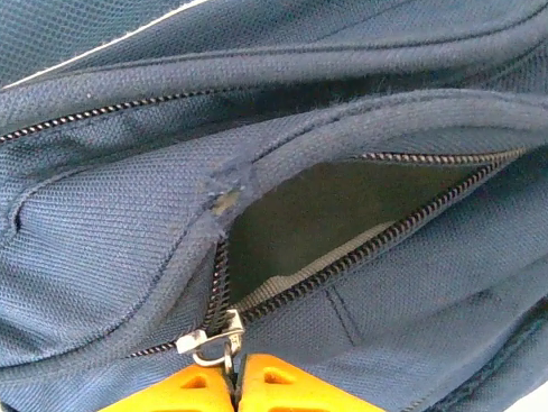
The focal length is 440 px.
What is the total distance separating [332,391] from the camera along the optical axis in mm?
75

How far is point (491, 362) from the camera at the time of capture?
0.159 metres

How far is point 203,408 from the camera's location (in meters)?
0.069

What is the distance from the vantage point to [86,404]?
0.123 m

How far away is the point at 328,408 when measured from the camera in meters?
0.070
